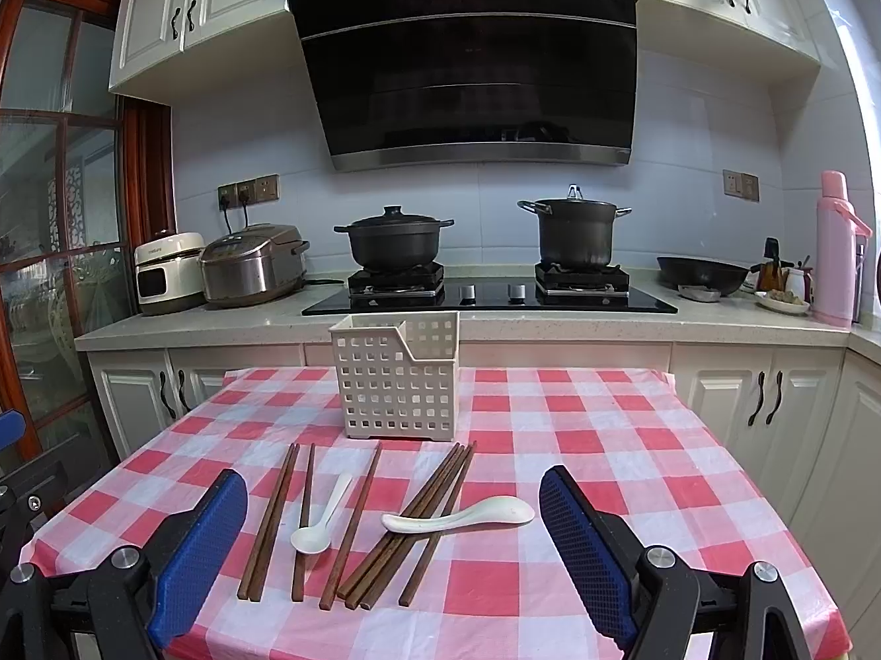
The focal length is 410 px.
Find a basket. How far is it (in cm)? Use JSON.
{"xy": [396, 363], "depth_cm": 47.7}
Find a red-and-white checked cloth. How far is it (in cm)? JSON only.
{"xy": [496, 638], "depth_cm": 23.1}
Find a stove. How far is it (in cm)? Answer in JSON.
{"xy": [602, 289], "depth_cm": 85.7}
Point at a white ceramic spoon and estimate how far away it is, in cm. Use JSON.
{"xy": [496, 509], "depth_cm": 34.5}
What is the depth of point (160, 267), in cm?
106.4
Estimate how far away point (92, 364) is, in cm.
100.2
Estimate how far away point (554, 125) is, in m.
0.94
